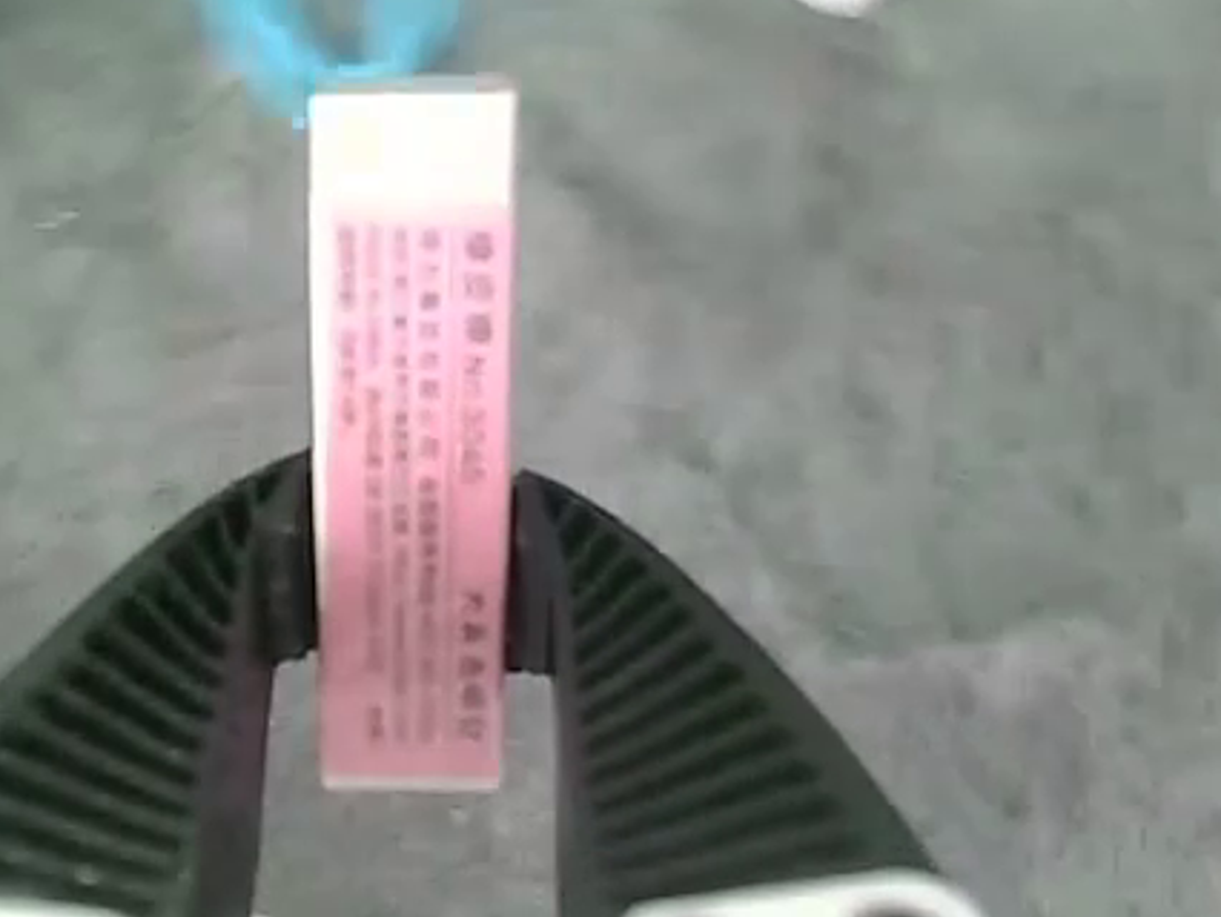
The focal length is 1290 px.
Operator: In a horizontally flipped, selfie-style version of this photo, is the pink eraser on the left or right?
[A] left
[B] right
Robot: B
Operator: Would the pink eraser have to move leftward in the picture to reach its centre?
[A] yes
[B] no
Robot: B
